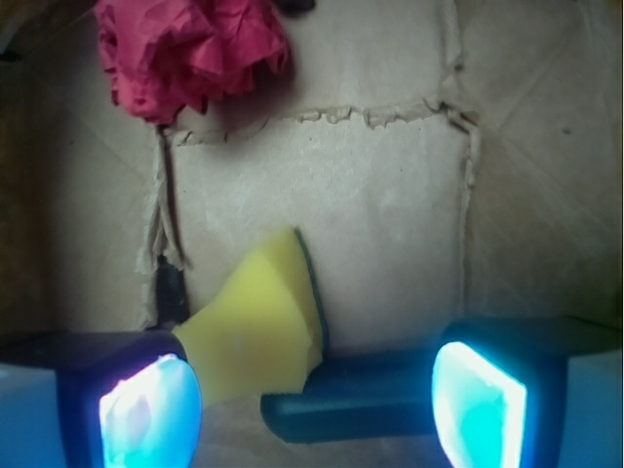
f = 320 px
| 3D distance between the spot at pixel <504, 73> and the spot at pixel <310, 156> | 66 mm |
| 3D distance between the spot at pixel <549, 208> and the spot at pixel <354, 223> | 61 mm |
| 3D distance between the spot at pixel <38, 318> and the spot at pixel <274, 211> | 136 mm |
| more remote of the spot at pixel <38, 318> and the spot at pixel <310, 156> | the spot at pixel <38, 318> |
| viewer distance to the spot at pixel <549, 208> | 95 mm |
